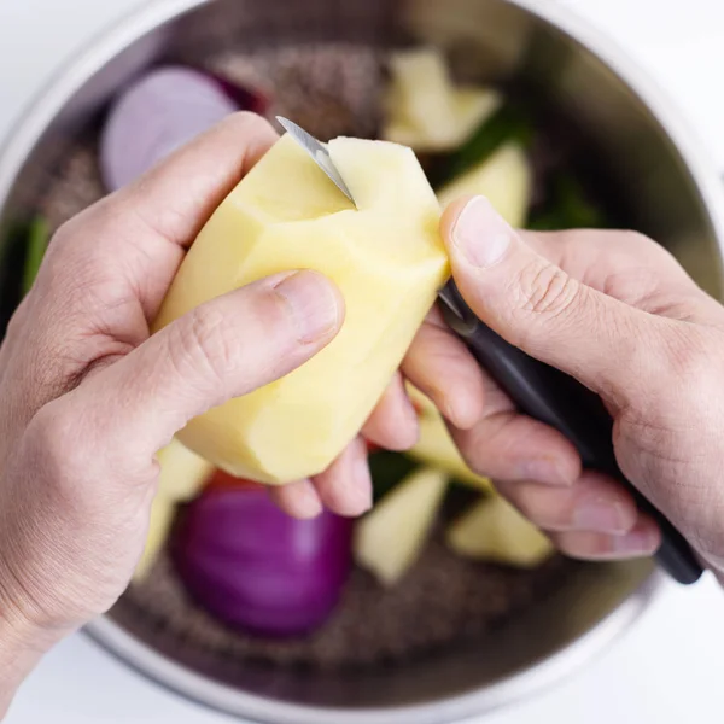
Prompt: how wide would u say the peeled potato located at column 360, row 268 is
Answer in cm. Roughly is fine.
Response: 6 cm

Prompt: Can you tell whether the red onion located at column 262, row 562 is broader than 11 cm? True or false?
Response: False.

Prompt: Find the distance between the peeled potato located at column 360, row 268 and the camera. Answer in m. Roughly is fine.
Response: Looks like 0.31 m.

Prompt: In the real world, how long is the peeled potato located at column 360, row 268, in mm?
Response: 93 mm, roughly.

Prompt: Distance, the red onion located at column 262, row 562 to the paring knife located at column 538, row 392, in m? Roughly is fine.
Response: Straight line: 0.16 m.

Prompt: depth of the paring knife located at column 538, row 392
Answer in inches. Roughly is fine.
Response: That's 14 in.

